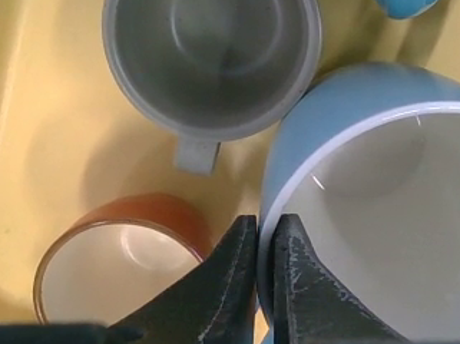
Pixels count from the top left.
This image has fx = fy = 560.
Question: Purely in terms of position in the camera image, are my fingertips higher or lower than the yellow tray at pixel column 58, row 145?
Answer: Lower.

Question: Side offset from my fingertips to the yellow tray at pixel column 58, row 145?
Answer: Left by 9.3 cm.

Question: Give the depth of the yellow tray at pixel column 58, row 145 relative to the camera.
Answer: 23.3 cm.

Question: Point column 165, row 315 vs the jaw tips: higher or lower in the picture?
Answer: Lower.

